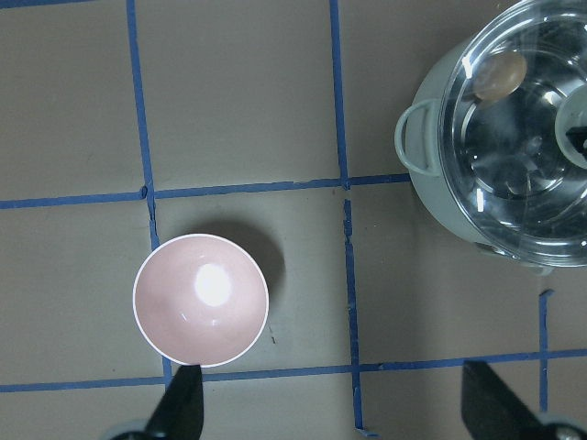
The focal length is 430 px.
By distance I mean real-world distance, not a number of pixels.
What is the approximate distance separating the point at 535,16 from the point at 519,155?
0.148 m

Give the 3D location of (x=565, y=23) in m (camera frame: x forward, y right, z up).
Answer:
(0.398, 0.254, 0.187)

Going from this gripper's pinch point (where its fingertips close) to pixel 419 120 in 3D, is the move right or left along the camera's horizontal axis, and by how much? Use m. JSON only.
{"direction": "right", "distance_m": 0.109}

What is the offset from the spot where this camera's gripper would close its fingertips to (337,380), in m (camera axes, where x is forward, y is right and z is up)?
(0.386, 0.042, -0.147)

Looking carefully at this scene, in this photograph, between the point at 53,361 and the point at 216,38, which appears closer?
the point at 216,38

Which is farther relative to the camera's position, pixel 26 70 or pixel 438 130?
pixel 26 70

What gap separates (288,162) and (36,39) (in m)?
0.333

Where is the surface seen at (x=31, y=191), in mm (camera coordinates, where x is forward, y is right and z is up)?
(522, -325, 38)

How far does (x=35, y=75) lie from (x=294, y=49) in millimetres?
312

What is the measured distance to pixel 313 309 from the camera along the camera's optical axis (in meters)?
0.537

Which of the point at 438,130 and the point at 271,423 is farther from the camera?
the point at 271,423

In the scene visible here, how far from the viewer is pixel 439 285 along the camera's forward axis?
1.747ft

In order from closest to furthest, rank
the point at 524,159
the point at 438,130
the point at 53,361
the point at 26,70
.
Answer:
the point at 438,130 → the point at 524,159 → the point at 26,70 → the point at 53,361

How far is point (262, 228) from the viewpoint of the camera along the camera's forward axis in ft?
1.728

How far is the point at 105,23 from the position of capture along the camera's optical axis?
1.646ft

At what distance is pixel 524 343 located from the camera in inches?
21.24

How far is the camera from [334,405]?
54.9 centimetres

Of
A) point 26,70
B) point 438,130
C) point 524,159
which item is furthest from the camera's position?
point 26,70

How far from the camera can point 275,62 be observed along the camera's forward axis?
1.659 ft

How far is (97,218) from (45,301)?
0.127 m

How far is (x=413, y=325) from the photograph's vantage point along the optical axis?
538 millimetres

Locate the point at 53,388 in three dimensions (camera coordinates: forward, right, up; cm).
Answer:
(54.9, -31.4, -21.6)

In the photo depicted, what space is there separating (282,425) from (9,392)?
35.7 cm

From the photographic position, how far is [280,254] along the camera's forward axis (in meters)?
0.530

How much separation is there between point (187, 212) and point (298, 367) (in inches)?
9.52

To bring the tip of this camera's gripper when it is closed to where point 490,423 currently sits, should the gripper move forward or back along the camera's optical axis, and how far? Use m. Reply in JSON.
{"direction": "back", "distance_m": 0.035}

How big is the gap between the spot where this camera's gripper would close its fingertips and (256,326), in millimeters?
329
